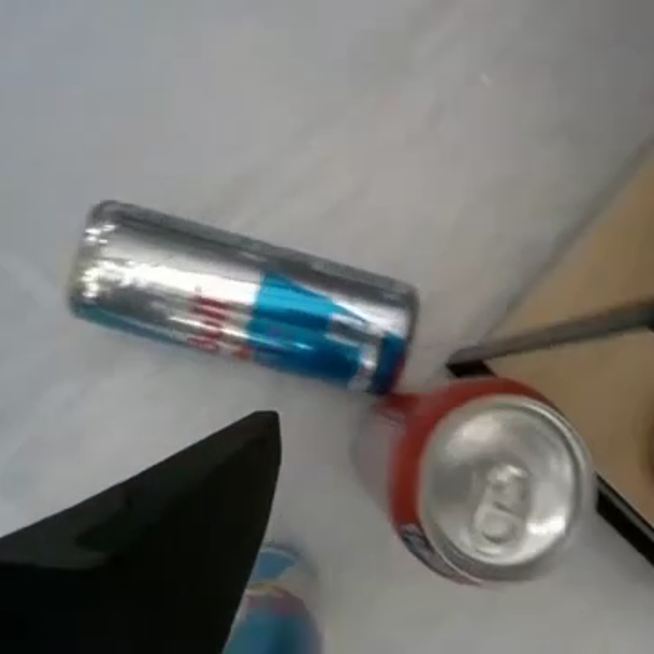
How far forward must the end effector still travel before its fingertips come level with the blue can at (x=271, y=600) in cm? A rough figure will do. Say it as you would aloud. Seven centimetres
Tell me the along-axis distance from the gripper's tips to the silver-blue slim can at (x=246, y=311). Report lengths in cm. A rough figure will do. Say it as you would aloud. Thirteen centimetres
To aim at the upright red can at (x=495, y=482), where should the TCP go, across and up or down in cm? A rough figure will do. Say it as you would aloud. Right: two centimetres, down: five centimetres
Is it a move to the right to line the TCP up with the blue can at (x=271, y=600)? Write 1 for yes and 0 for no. 0
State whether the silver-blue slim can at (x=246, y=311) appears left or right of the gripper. Left
